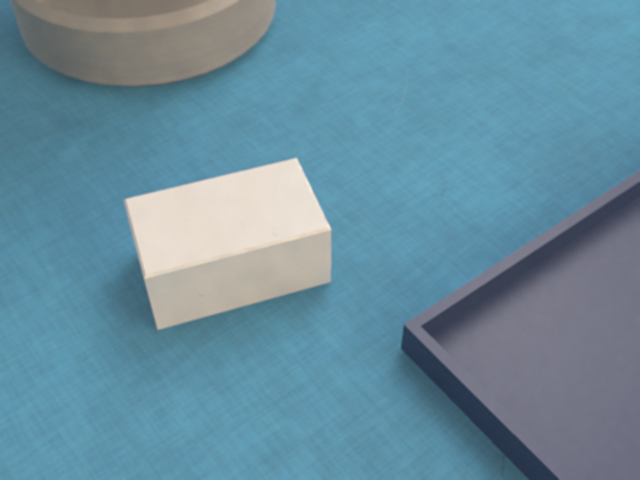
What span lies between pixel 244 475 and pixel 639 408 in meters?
0.121

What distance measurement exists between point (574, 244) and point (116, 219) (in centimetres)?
16.9

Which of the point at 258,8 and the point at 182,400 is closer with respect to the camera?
the point at 182,400

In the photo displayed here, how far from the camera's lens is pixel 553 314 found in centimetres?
27.0

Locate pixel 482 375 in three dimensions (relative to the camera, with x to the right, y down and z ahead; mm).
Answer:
(51, 43, 254)

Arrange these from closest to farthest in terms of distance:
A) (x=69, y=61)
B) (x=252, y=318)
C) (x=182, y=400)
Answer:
(x=182, y=400) → (x=252, y=318) → (x=69, y=61)

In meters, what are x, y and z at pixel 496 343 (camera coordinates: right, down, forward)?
(0.057, 0.034, 0.262)

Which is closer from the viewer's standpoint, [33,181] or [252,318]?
[252,318]

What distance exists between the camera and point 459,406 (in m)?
0.249

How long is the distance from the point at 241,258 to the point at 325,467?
0.070m

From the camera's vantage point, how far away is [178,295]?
0.260m

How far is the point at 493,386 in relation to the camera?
25.2cm

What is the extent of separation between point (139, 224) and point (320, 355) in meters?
0.073

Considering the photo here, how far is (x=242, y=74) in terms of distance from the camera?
36.2 centimetres

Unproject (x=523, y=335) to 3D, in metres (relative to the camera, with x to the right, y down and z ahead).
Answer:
(0.067, 0.031, 0.264)

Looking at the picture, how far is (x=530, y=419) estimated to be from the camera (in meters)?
0.244

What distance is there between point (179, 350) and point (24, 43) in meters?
0.195

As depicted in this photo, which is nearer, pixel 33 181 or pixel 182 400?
pixel 182 400

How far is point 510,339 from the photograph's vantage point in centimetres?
26.3

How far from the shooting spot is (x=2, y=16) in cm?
39.3

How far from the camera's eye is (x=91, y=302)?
278 millimetres

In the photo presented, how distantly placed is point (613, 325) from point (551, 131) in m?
0.101

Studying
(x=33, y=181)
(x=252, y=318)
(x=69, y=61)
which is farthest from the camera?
(x=69, y=61)
